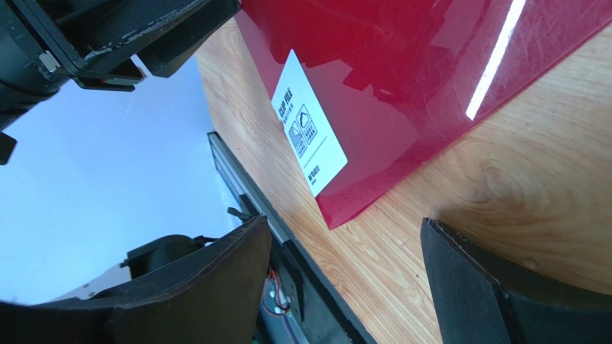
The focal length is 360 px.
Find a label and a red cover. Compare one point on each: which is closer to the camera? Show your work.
Label: at (316, 147), depth ~ 23.5 cm
Red cover: at (420, 54), depth ~ 12.6 cm
Compare the depths: 12.6 < 23.5
Closer to the camera: red cover
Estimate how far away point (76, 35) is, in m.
0.189
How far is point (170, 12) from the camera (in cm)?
19.5
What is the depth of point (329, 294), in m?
0.322
